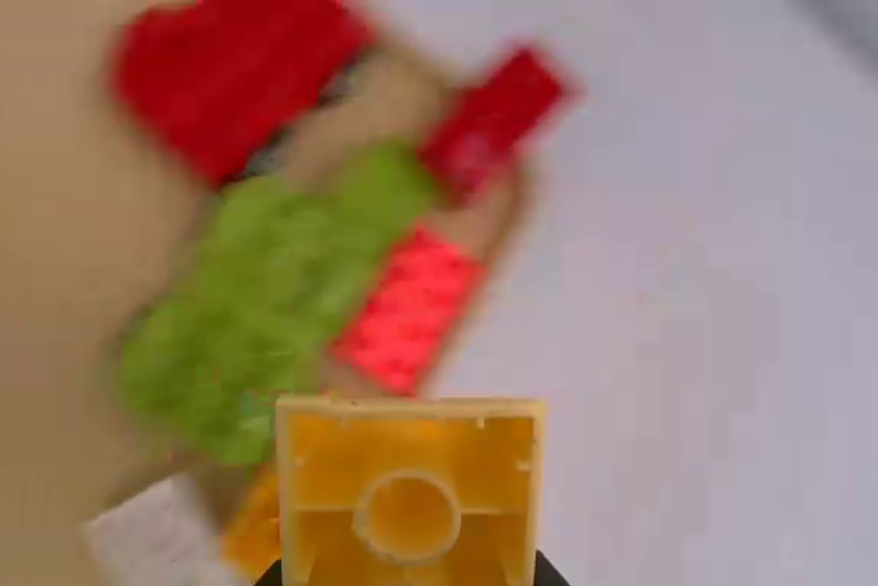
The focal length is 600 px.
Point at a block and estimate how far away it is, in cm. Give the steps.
Position in the image: (410, 503)
Opposite edges: (283, 563), (533, 563)
Size in the image = 533 - 283 = 250 px
Real size ~ 3.2 cm
Distance = focal length * real size / size in the image = 600 * 3.2 / 250 = 7.7 cm
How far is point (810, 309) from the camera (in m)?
0.304
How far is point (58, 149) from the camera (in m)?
0.211
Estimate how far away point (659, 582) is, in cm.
25.9
